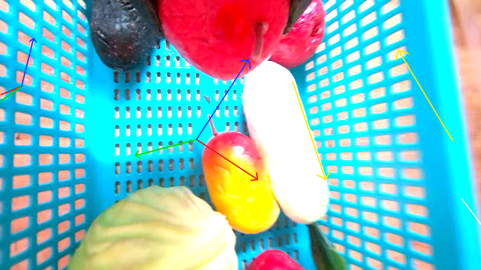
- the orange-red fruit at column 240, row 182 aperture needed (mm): 48
